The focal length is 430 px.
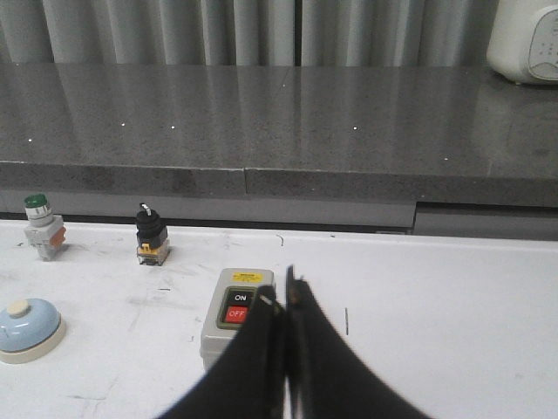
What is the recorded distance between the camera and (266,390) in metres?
0.067

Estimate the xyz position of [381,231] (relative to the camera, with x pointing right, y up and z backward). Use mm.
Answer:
(145, -44, -590)

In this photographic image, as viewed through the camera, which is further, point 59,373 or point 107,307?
point 107,307

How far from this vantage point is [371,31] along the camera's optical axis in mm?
1069

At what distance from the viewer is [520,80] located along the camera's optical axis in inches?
33.53

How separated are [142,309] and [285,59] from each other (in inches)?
32.00

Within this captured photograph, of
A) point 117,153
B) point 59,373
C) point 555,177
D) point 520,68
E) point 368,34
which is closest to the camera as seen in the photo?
point 59,373

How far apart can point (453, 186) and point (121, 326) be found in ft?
1.352

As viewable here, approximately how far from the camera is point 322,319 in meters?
0.091

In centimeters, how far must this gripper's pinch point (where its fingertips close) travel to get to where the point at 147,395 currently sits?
31.3

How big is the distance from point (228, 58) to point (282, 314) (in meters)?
1.135

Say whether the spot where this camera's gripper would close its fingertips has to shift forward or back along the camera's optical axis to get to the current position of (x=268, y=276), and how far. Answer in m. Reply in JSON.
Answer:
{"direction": "forward", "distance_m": 0.315}

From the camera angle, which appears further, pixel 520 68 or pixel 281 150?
pixel 520 68

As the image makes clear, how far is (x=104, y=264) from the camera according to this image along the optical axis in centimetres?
53.5

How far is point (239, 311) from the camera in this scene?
38.7cm

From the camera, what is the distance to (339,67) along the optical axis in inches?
41.30

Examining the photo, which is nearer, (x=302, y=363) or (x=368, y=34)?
(x=302, y=363)

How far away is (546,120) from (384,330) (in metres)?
0.483

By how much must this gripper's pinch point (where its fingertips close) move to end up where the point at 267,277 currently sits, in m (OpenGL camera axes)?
(-0.012, -0.046, -0.315)

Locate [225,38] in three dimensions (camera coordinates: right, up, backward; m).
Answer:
(-0.132, 0.416, -1.120)

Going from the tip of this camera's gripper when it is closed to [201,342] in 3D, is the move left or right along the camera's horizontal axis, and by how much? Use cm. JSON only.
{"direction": "left", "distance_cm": 6.7}

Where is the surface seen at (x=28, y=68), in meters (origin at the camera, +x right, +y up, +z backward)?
(-0.612, 0.323, -1.071)

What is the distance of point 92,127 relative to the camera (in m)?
0.693

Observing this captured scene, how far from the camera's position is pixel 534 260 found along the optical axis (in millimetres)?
529

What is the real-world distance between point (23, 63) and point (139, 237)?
882 mm

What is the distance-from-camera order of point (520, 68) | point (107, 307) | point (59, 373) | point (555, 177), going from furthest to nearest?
point (520, 68) > point (555, 177) > point (107, 307) > point (59, 373)

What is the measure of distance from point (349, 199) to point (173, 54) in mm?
760
